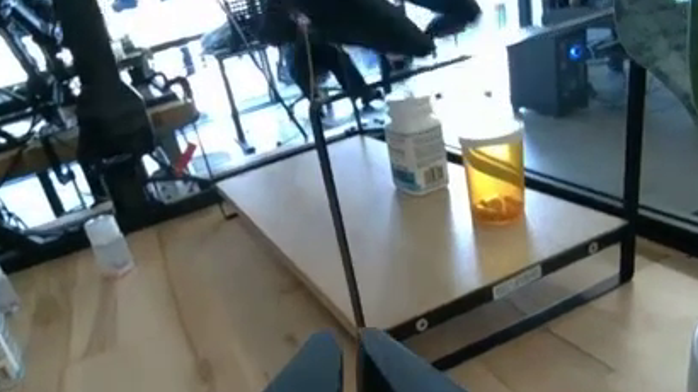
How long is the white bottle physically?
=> Estimated 81 mm.
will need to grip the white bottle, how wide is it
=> 43 mm
